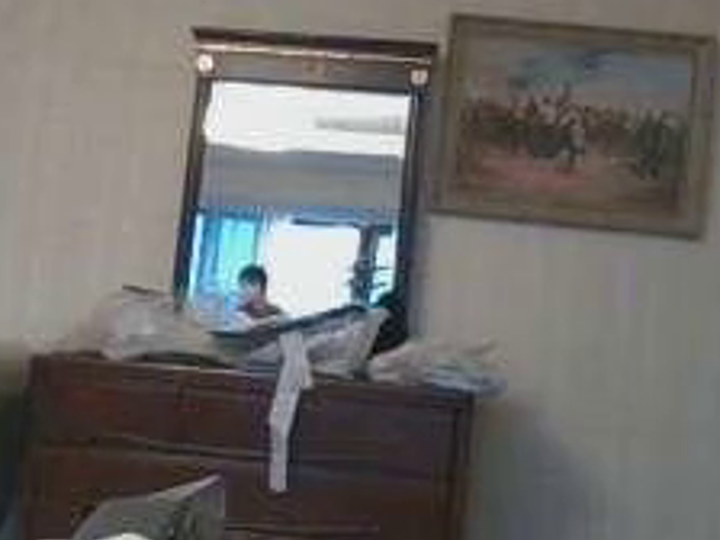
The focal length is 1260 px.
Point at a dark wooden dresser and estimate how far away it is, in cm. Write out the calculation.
Location: (371, 503)
Edge pixels: (26, 445), (464, 492)
Apparent span = sqrt((464 - 26)**2 + (492 - 445)**2) = 441 px
Physical span ~ 116.3 cm
Distance from the camera = focal length * physical span / apparent span = 1260 * 116.3 / 441 = 332.3 cm
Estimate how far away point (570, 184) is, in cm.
382.1
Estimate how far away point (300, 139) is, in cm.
383.9
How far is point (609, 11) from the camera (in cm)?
388.8
